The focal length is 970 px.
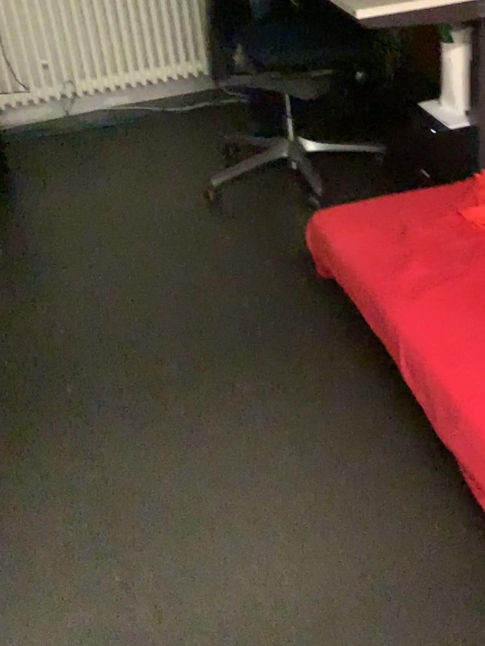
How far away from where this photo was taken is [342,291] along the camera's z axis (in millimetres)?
2178

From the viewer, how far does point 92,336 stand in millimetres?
2731

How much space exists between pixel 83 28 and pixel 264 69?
117 centimetres

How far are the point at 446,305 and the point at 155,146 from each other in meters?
2.21

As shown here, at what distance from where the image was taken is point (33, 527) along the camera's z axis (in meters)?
2.11

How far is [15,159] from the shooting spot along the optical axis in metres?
3.91

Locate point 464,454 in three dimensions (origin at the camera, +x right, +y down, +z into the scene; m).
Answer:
(0.39, 0.23, 1.68)

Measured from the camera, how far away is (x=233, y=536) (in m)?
2.01

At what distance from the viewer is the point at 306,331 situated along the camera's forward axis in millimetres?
2619

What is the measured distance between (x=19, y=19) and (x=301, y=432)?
2444 millimetres

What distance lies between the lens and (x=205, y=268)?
9.76 feet

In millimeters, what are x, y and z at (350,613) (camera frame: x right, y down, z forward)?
(200, 527, 1807)

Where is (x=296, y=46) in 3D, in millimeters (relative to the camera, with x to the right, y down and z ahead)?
(183, -947, 3238)

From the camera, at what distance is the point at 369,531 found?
1.97m

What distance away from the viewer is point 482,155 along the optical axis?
254cm
